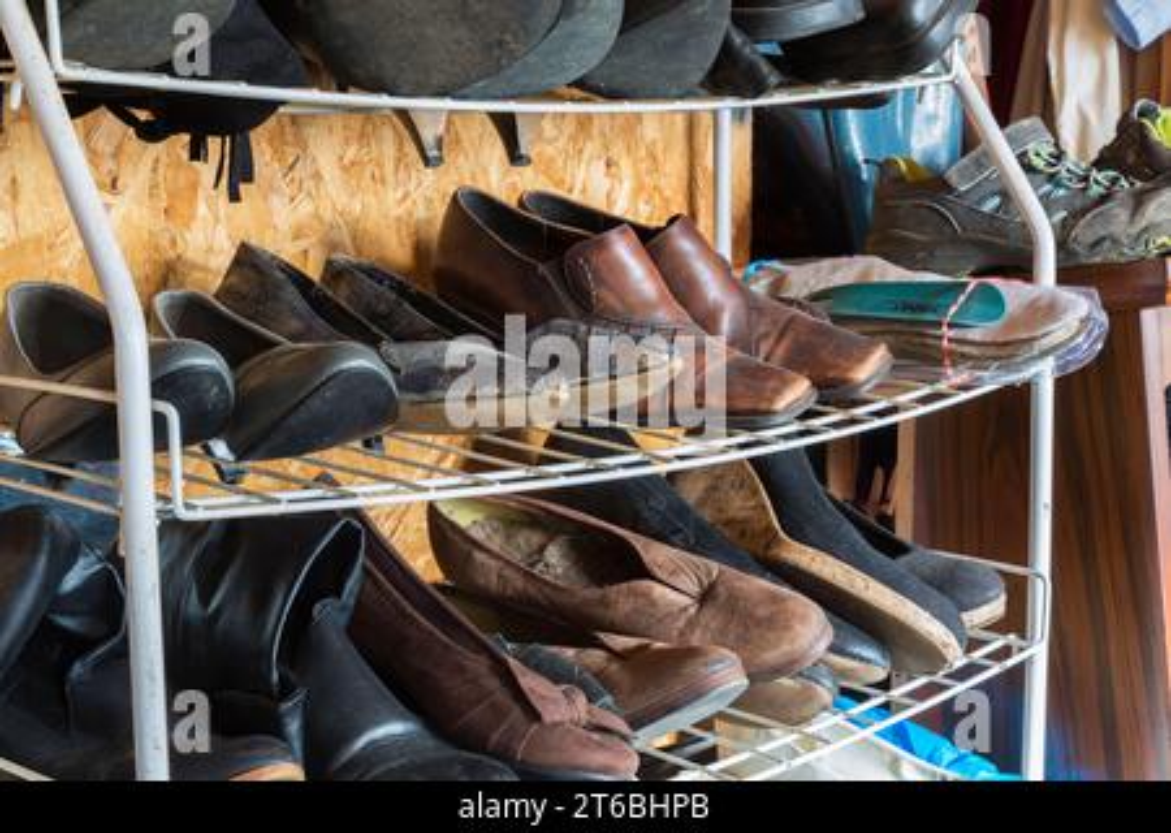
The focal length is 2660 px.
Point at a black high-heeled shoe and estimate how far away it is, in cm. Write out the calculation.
Position in the image: (284, 381)
Edges: (152, 305), (383, 430)
Size in pixels = √((383 - 152)² + (430 - 305)²) = 263 px
Physical size ≈ 13.0 cm
Depth = focal length · physical size / size in pixels = 2660 · 13.0 / 263 = 131.5 cm
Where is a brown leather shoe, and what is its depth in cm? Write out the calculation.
Position in the image: (620, 581)
Edges: (428, 519), (828, 644)
Size in pixels = √((828 - 428)² + (644 - 519)²) = 419 px
Physical size ≈ 25.7 cm
Depth = focal length · physical size / size in pixels = 2660 · 25.7 / 419 = 163.2 cm
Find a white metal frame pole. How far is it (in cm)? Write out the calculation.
Position in the image: (1039, 423)
Edges: (961, 58), (1044, 777)
Size in pixels = √((1044 - 961)² + (777 - 58)²) = 724 px
Physical size ≈ 49.1 cm
Depth = focal length · physical size / size in pixels = 2660 · 49.1 / 724 = 180.4 cm
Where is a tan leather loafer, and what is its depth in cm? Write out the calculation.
Position in the image: (599, 303)
Edges: (443, 222), (805, 409)
Size in pixels = √((805 - 443)² + (409 - 222)²) = 407 px
Physical size ≈ 24.0 cm
Depth = focal length · physical size / size in pixels = 2660 · 24.0 / 407 = 156.9 cm
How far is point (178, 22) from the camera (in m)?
1.324
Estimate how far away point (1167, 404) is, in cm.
208.7
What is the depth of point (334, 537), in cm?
147.7
